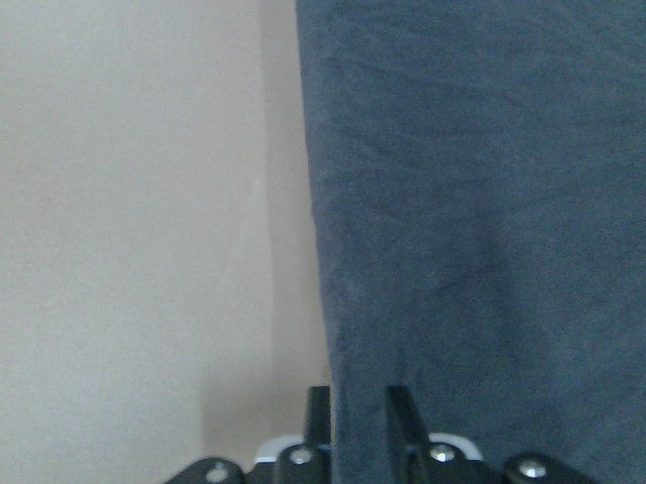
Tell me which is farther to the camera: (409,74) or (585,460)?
(409,74)

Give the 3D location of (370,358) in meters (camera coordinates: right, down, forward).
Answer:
(0.017, 0.041, 0.169)

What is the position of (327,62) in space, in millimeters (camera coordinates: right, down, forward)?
(2, -81, 209)

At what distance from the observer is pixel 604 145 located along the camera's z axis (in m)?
0.24

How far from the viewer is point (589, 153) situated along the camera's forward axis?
23.8cm

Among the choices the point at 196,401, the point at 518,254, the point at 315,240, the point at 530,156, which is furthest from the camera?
the point at 530,156

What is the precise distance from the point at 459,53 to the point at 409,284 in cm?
12.8

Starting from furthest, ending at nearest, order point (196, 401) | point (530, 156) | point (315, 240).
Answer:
point (530, 156) > point (315, 240) > point (196, 401)

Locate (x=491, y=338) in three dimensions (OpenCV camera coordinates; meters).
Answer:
(0.067, 0.037, 0.188)

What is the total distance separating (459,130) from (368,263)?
8.9 centimetres

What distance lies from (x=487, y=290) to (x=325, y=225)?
73 mm

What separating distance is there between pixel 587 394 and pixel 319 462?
0.14 m

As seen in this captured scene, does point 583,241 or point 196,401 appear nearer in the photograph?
point 196,401

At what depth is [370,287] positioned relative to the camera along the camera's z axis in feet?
0.59

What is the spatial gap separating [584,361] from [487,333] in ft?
0.14

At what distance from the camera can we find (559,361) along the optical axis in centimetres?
19.1

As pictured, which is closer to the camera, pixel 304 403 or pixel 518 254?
pixel 304 403

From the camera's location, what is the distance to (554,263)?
0.21 m

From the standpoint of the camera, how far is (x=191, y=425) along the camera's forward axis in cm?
15.8

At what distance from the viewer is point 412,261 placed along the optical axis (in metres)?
0.19

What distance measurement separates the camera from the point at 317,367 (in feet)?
0.57

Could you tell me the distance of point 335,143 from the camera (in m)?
0.20

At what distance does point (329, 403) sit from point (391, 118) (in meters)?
0.13
